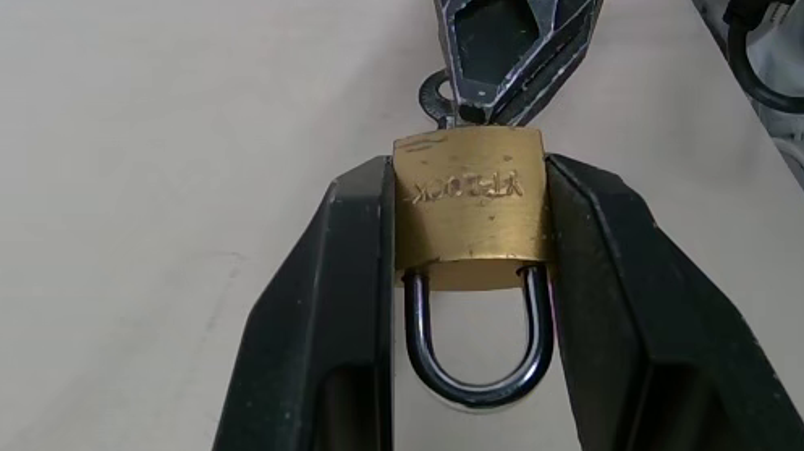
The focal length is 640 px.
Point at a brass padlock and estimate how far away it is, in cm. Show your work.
Pixel: (471, 207)
Edges: (471, 128), (476, 408)
Apparent size = sqrt((476 - 471)^2 + (408 - 128)^2) = 280 px
Actual size: about 4.1 cm
Distance = focal length * actual size / apparent size = 640 * 4.1 / 280 = 9.4 cm
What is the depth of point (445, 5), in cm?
11.2
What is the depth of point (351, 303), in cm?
6.8
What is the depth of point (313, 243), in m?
0.079
